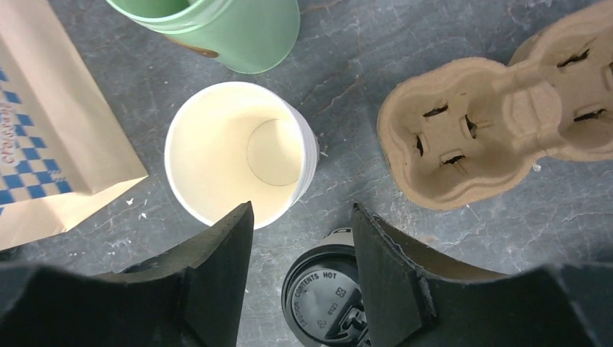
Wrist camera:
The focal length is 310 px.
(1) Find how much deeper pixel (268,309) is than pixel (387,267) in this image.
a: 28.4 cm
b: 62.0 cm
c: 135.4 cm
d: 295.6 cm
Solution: a
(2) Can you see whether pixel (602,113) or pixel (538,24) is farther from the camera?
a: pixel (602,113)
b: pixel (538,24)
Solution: b
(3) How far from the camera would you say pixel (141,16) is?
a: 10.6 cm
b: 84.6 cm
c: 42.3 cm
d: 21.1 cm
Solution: d
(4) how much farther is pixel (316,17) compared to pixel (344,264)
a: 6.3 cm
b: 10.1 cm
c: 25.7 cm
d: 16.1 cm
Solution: b
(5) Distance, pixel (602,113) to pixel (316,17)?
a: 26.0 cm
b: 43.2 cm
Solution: a
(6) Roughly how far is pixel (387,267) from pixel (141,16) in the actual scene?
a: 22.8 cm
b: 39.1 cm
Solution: a
